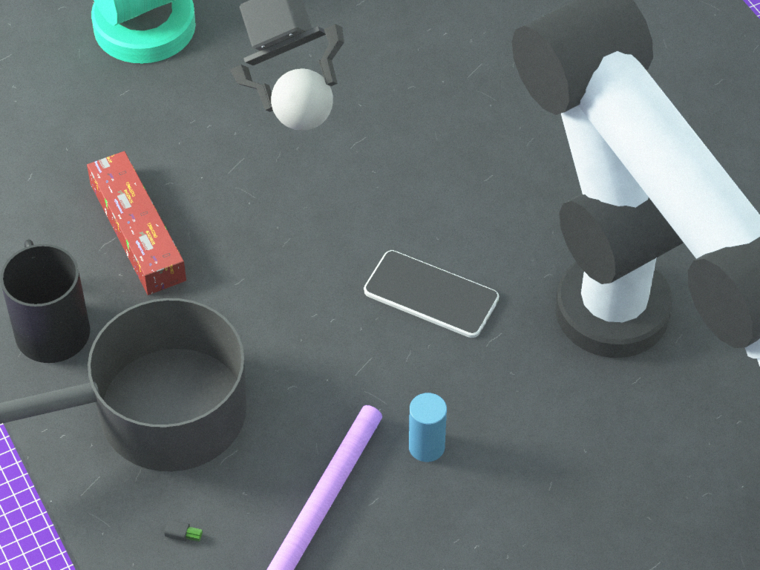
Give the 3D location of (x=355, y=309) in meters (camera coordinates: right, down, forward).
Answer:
(-0.029, 0.029, 2.330)

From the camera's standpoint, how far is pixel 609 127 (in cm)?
205.4

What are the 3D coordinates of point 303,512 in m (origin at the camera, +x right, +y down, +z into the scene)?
(-0.082, 0.244, 2.142)

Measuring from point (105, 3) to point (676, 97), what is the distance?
0.729 meters

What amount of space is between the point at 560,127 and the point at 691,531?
58.8 cm

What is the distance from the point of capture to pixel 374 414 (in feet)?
7.269

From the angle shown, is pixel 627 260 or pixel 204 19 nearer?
pixel 627 260

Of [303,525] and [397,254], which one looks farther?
[397,254]

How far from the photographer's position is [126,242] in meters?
2.345

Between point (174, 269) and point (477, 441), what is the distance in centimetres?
41.2

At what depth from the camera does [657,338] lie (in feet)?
7.510

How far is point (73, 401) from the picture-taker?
2143 millimetres

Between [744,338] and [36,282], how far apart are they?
2.687 ft

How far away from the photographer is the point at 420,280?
2.345m

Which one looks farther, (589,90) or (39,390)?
(39,390)

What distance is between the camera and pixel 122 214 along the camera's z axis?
93.07 inches

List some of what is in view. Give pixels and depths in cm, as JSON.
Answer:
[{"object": "mug", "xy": [44, 283], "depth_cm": 230.2}, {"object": "box", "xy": [136, 223], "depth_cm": 235.7}]

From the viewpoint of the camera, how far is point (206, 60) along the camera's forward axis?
2.566m
